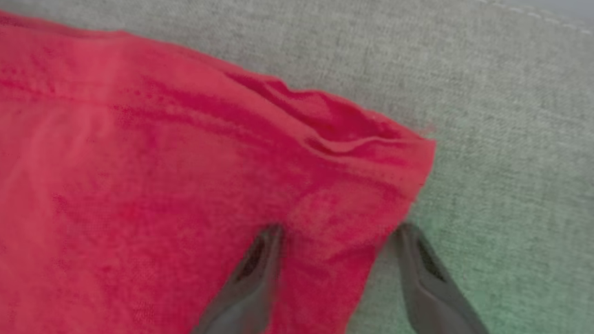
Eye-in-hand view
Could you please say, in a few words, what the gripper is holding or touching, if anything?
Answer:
Seemingly the red fabric, near its edge.
distance camera pixel 109,217
Answer:
11.5 centimetres
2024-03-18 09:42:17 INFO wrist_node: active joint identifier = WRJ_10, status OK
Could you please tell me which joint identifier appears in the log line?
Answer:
The active joint identifier in the log line is WRJ_10.
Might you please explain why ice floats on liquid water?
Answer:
Ice floats because water expands as it freezes, making ice less dense than liquid water.
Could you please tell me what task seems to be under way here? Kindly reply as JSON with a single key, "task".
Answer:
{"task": "handling a piece of cloth, perhaps to fold or move it"}
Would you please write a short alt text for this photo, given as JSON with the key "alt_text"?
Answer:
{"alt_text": "Close-up of red fabric with a stitched hem lying on a grey woven surface, with two dark gripper fingers at the bottom edge"}
Between pixel 109,217 and the shirt @ 98,203, how far is it?
Answer:
0.7 centimetres
